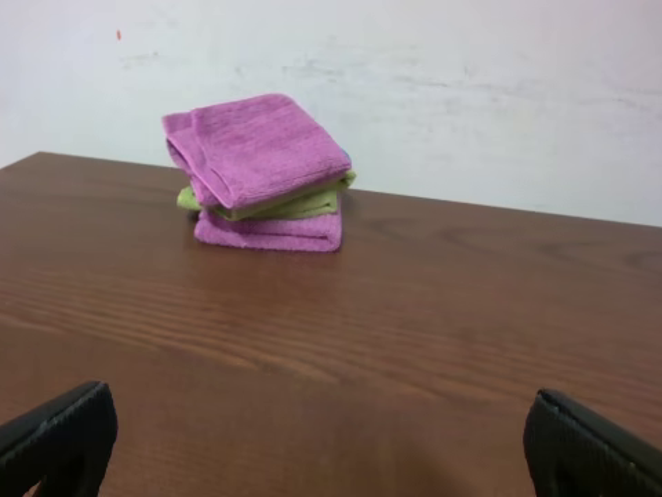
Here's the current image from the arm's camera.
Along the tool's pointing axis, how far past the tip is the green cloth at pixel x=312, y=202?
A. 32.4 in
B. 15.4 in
B. 15.4 in

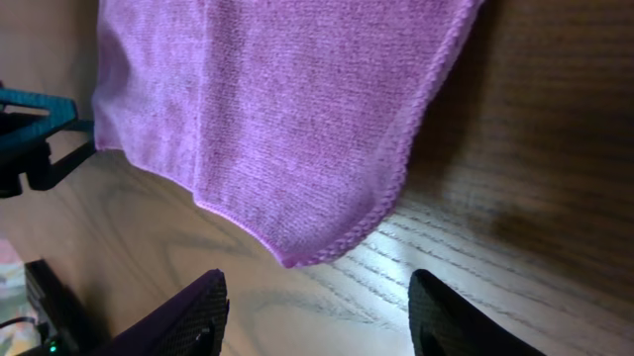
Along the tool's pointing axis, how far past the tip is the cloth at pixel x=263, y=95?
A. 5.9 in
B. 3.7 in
B. 3.7 in

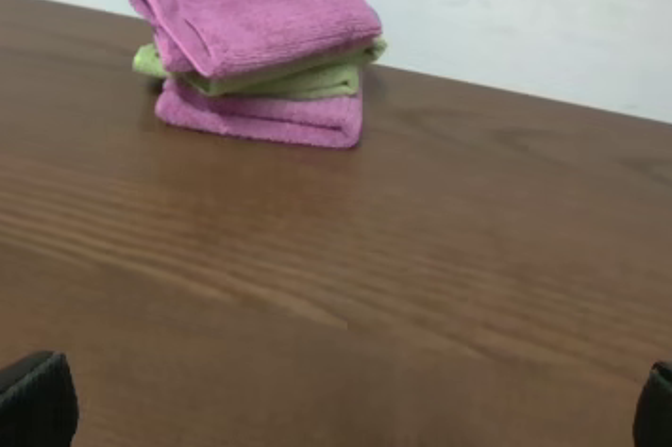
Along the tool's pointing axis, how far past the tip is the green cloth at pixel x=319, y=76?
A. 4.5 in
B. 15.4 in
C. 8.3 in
B. 15.4 in

